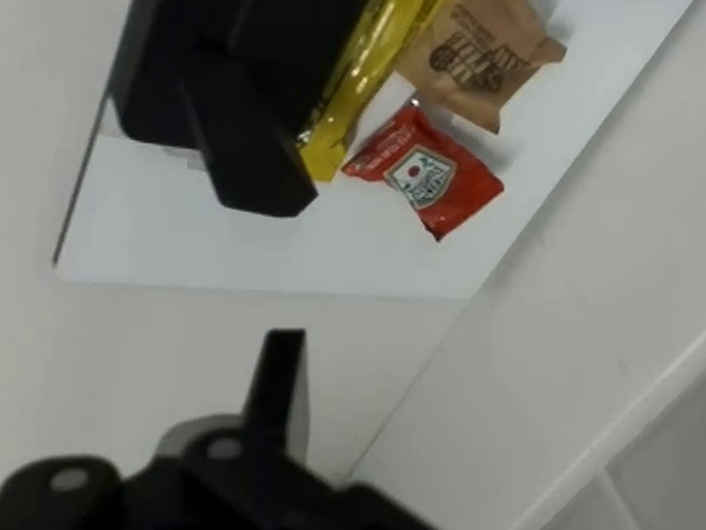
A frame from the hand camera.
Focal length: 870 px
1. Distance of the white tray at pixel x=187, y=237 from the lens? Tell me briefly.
Depth: 334 millimeters.
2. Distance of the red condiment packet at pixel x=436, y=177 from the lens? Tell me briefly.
Depth: 345 millimeters.
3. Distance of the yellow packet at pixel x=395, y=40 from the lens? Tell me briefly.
Depth: 270 millimeters.
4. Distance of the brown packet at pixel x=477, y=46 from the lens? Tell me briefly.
Depth: 287 millimeters.
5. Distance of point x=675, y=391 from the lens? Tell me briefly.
Depth: 337 millimeters.
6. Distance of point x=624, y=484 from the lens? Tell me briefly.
Depth: 364 millimeters.
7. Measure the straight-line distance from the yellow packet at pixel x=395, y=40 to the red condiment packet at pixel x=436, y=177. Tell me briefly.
Close to 85 millimeters.
